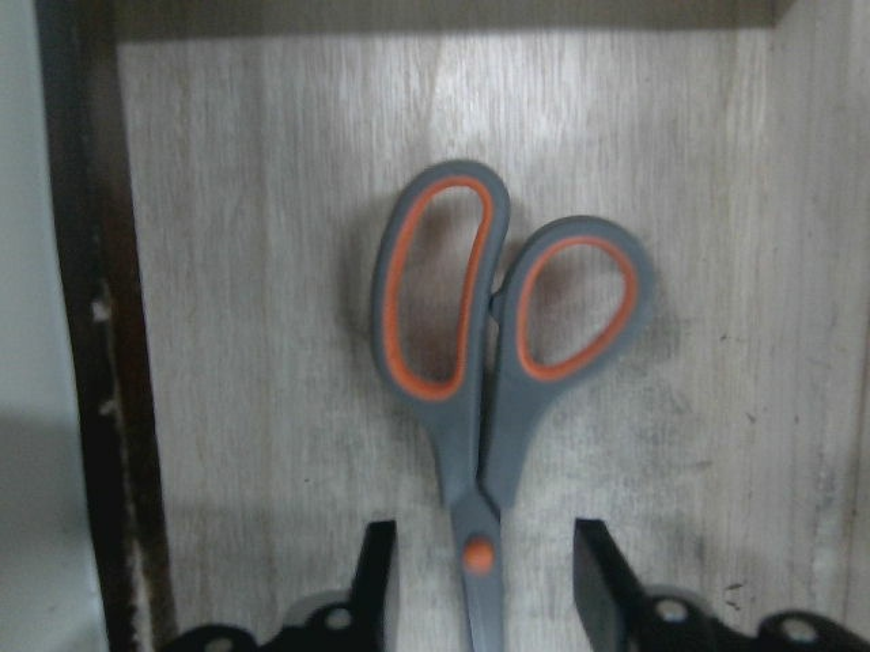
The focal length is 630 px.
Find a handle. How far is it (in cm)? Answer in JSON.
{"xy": [445, 406], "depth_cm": 18.9}
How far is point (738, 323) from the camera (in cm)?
19.3
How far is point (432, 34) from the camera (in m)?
0.180
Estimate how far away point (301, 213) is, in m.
0.188
